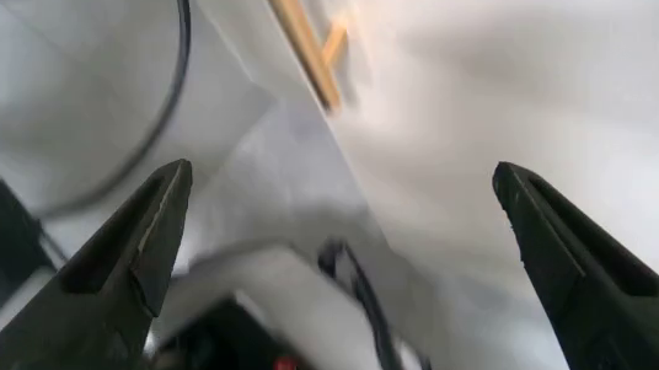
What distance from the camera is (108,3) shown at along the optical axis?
21.24 inches

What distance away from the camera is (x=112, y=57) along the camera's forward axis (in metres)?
0.588

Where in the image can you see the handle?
(298,31)

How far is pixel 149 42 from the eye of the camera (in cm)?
61.0

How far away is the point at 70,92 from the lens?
60.1cm

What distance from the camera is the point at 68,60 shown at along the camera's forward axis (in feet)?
1.823
